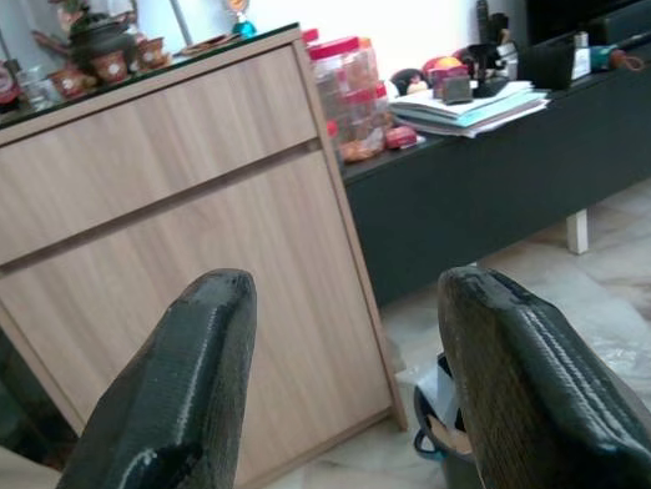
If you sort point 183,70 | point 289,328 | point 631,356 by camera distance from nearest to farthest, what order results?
point 183,70
point 289,328
point 631,356

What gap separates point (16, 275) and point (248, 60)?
0.452 m

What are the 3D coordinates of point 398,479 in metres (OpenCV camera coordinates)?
(0.143, 0.464, 1.005)

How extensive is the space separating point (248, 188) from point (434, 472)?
66.1cm

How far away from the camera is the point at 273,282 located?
0.873m

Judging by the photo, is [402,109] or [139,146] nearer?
[139,146]

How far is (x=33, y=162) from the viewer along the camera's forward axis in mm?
668

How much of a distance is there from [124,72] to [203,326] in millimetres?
768

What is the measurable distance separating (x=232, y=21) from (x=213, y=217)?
0.644 meters

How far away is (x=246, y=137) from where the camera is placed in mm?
772

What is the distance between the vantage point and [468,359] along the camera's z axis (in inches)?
3.54

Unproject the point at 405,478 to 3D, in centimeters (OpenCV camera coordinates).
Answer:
(15.7, 46.1, 100.4)

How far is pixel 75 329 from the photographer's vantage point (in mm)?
765

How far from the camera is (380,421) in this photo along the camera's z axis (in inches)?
45.32

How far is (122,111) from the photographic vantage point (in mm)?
693

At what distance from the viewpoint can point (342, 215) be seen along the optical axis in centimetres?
88.2

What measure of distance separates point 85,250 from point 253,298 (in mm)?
717

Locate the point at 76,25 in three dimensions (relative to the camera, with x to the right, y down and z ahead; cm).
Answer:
(-38.1, -33.5, 76.4)

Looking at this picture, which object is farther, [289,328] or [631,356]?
[631,356]

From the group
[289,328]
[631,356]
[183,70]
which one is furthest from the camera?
[631,356]

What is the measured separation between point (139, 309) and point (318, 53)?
0.612m

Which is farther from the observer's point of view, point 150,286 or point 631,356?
point 631,356

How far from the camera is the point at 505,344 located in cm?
7.2
